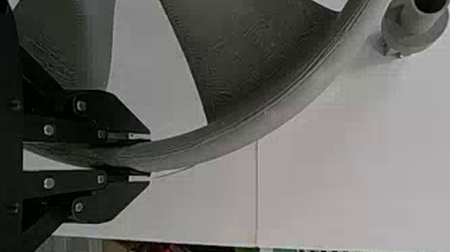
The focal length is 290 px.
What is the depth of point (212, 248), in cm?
137.1
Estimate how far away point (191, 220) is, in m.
0.445
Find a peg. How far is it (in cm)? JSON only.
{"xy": [415, 24], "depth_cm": 30.7}
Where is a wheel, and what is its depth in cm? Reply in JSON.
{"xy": [249, 125], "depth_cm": 12.1}
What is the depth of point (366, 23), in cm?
11.6
